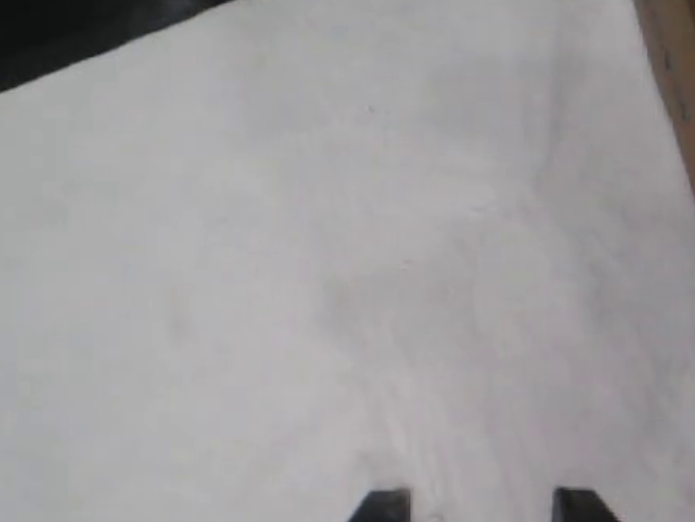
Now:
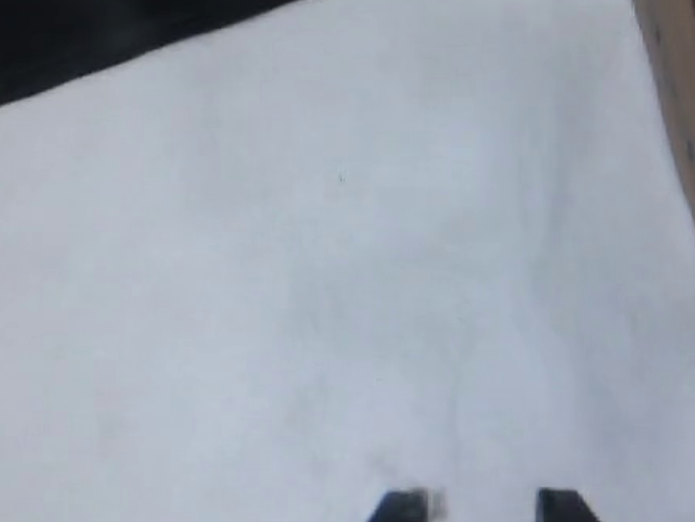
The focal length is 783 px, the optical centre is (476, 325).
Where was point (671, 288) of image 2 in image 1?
[658, 186]
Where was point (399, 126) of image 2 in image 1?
[419, 62]
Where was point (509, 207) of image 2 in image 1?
[516, 126]
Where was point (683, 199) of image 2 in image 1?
[666, 110]
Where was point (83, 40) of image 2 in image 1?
[144, 4]
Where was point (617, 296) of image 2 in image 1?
[611, 195]
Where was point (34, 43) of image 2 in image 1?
[102, 9]
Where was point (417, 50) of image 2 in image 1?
out of view
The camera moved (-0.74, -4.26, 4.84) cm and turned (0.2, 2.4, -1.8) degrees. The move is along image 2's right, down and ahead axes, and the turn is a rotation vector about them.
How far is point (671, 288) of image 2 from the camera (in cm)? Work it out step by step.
Match in image 1: (658, 186)
Lens distortion: small
Corrected for the turn = (658, 186) rotated by (-0.2, -2.4, 1.8) degrees = (628, 195)
Parallax in y = 195 - 288 = -93 px
Pixels from centre = 195 - 325 = -130 px
Depth = (focal length · move down - pixels from centre · move ahead) / parallax = (783 · (-4.26) - (-130) · 4.84) / (-93) = (-3335.58 - (-629.2)) / (-93) = -2706.38 / (-93) = 29.1 cm
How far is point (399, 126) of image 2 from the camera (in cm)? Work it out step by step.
Match in image 1: (419, 62)
Lens distortion: small
Corrected for the turn = (419, 62) rotated by (-0.2, -2.4, 1.8) degrees = (394, 62)
Parallax in y = 62 - 126 = -64 px
Pixels from centre = 62 - 325 = -263 px
Depth = (focal length · move down - pixels from centre · move ahead) / parallax = (783 · (-4.26) - (-263) · 4.84) / (-64) = (-3335.58 - (-1272.92)) / (-64) = -2062.66 / (-64) = 32.2 cm
